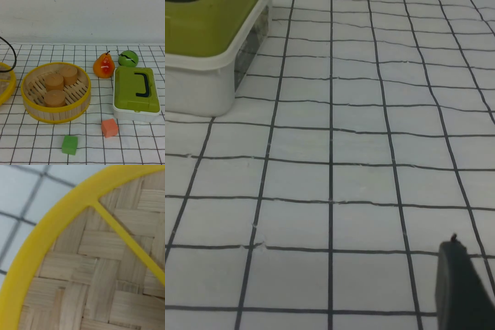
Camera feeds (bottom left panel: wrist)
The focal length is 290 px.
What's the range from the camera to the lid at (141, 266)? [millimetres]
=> 138 millimetres
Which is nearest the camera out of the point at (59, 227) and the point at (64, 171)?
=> The point at (59, 227)
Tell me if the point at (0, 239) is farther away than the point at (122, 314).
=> Yes
